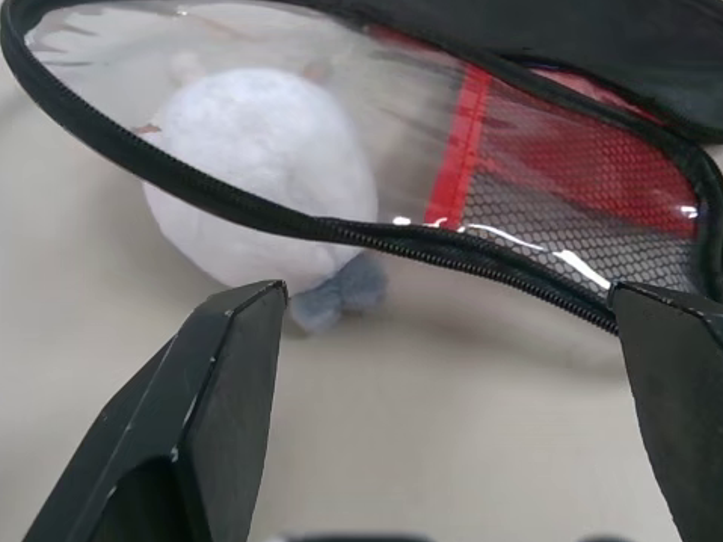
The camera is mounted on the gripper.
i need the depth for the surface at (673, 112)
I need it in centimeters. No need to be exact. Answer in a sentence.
The estimated depth of the surface at (673, 112) from the camera is 25 centimeters.
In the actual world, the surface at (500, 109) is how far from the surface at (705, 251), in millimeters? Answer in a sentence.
Taking depth into account, the surface at (500, 109) and the surface at (705, 251) are 96 millimeters apart.
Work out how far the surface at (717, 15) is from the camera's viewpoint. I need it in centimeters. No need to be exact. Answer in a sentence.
The camera is separated from the surface at (717, 15) by 29 centimeters.
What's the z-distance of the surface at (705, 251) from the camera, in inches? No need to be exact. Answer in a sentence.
The z-distance from the camera to the surface at (705, 251) is 8 inches.
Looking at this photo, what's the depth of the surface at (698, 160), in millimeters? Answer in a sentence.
The surface at (698, 160) is at a depth of 234 millimeters.
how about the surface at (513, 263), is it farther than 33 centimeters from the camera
No
